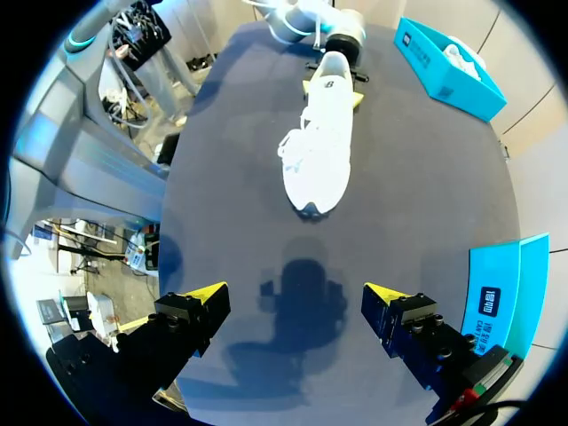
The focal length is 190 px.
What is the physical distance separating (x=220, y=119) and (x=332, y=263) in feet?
1.23

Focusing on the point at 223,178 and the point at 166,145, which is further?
the point at 166,145

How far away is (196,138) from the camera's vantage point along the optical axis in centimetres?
34.5

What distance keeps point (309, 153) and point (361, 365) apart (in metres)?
0.36

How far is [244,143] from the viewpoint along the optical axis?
33.1 cm

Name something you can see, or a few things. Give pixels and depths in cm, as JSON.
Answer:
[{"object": "shoe", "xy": [322, 150], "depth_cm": 23.7}]

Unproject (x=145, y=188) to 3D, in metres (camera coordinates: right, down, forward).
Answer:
(-0.558, -0.110, 0.515)

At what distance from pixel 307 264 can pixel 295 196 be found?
106 millimetres

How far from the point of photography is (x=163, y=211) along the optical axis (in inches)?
12.51

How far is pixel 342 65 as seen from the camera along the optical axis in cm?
24.0

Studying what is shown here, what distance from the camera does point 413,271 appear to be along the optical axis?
268 mm

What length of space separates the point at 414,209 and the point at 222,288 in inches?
12.62

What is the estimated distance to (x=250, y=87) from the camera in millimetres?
364

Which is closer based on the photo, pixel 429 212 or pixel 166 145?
pixel 429 212

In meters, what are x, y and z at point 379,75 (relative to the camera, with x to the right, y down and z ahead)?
(0.221, -0.380, 0.354)

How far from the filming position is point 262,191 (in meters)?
0.31

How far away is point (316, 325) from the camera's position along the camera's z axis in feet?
0.87

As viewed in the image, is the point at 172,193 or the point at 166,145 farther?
the point at 166,145
